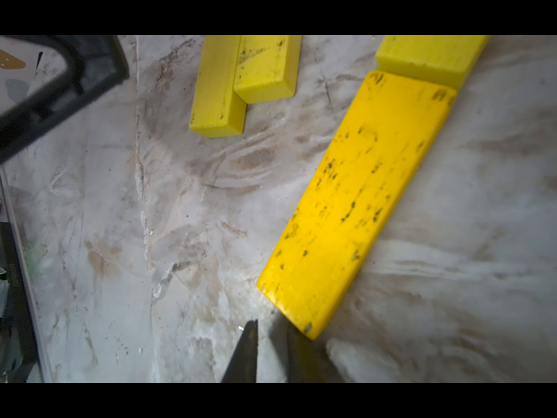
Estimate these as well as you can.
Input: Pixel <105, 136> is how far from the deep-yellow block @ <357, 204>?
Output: I get 23.0 centimetres.
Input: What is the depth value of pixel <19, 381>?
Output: 20.6 centimetres from the camera.
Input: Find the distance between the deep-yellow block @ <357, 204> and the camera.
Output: It's roughly 8.0 centimetres from the lens.
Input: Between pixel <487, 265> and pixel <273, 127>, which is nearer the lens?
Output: Pixel <487, 265>.
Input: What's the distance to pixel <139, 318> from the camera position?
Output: Somewhere near 14.7 centimetres.
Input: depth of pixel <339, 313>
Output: Pixel <339, 313> sits about 9.2 centimetres away.
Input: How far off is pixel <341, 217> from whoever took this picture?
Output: Close to 8.2 centimetres.
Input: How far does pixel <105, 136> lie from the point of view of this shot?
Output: It's about 20.3 centimetres away.
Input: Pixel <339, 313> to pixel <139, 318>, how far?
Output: Looks like 12.9 centimetres.
